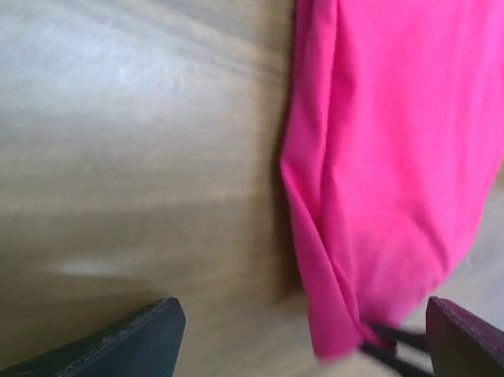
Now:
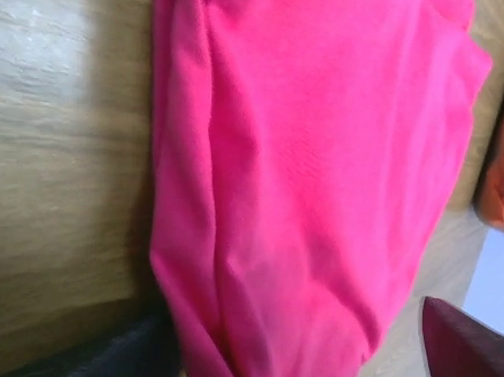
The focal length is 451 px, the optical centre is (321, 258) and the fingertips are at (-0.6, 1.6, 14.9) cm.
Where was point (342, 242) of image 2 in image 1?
[419, 173]
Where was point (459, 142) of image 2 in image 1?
out of view
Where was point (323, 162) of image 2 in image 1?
[404, 104]
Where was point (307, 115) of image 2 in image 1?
[394, 66]
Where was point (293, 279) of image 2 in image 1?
[381, 197]
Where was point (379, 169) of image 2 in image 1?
[444, 115]
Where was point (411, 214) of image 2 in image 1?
[474, 157]
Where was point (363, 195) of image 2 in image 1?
[432, 136]
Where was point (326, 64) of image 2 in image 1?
[409, 25]
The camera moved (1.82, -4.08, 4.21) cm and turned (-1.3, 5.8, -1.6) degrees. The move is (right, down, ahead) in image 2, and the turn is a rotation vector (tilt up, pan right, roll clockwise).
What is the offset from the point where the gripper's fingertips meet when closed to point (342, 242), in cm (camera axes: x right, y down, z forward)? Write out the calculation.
Same point in image 1: (419, 173)
Lens distortion: small
Corrected for the turn = (419, 173) rotated by (1.3, -5.8, 1.6) degrees = (375, 166)
Disparity in y = 166 − 242 = -76 px
Pixels from centre = 166 − 258 = -92 px
Depth = (focal length × move down − pixels from centre × move ahead) ÷ disparity = (451 × (-4.08) − (-92) × 4.21) ÷ (-76) = (-1840.08 − (-387.32)) ÷ (-76) = -1452.76 ÷ (-76) = 19.1 cm
Right of the camera = (x − centre x) × depth ÷ focal length = (342 − 321) × 19.1 ÷ 451 = 0.9 cm
Down from the camera = (y − centre y) × depth ÷ focal length = (242 − 258) × 19.1 ÷ 451 = -0.7 cm
From the fingertips = (right, down, depth) − fingertips = (0.9, -0.7, 19.1) − (-0.6, 1.6, 14.9) = (1.5, -2.3, 4.2) cm
Between the fingers? no
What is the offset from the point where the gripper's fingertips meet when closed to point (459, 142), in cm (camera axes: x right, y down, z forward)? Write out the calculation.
Same point in image 1: out of view, so can't triangulate
Depth ≈ 28.7 cm
Right of the camera = (x − centre x) × depth ÷ focal length = (459 − 321) × 28.7 ÷ 451 = 8.8 cm
Down from the camera = (y − centre y) × depth ÷ focal length = (142 − 258) × 28.7 ÷ 451 = -7.4 cm
From the fingertips = (right, down, depth) − fingertips = (8.8, -7.4, 28.7) − (-0.6, 1.6, 14.9) = (9.4, -9.0, 13.8) cm
Between the fingers? no
